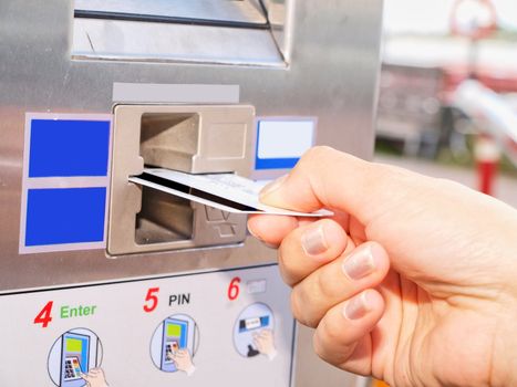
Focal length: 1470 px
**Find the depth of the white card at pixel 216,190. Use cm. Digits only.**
68.3

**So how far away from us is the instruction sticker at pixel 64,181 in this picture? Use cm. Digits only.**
68.2

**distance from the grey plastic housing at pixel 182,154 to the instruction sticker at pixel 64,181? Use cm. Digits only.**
7.8

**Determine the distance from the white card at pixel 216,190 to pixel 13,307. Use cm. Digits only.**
10.9

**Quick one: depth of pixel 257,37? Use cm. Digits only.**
76.5

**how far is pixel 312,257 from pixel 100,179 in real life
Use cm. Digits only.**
10.9

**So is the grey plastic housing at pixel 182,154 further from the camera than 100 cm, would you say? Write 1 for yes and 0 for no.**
0

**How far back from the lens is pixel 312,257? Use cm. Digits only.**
70.9

